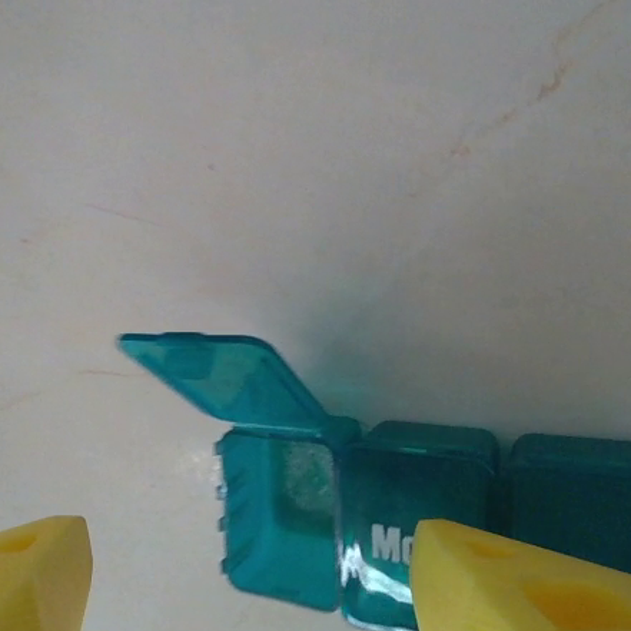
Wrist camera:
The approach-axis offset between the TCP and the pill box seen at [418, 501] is 11 mm.
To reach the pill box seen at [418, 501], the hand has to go right.
